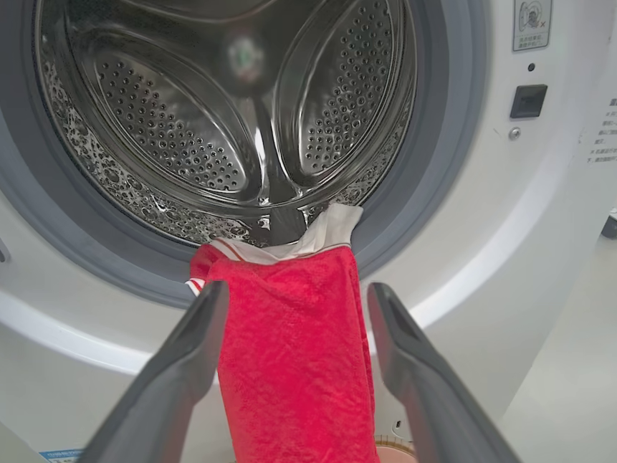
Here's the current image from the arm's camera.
For this image, determine the depth of point [533, 188]. Reply in plain English. I'd say 25.5cm.
Tell me how far into the scene point [504, 1] sits, measured from the camera. Reply in plain English. About 20.0cm from the camera.
I'd like the distance from the camera to point [492, 210]. Reply in plain English. It's about 26.7cm away.
please estimate depth for point [500, 176]
Reply in plain English. Roughly 25.7cm.
